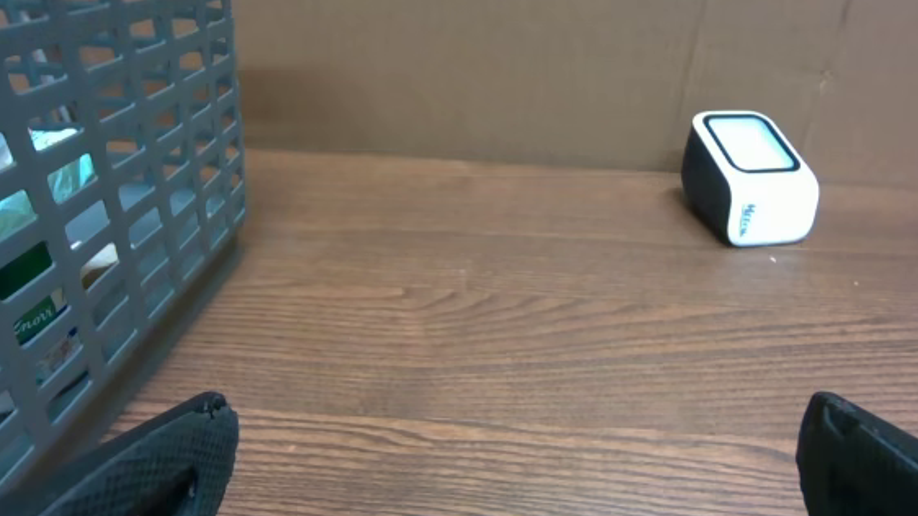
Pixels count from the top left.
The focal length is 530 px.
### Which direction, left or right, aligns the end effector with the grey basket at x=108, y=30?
Left.

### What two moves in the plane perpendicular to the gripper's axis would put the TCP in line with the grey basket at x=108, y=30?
17.9 centimeters left and 5.1 centimeters up.

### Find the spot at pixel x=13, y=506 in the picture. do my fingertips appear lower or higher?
Higher.

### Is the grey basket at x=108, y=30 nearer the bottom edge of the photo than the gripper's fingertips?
No.

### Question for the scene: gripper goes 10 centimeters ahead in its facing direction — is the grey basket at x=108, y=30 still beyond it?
Yes.

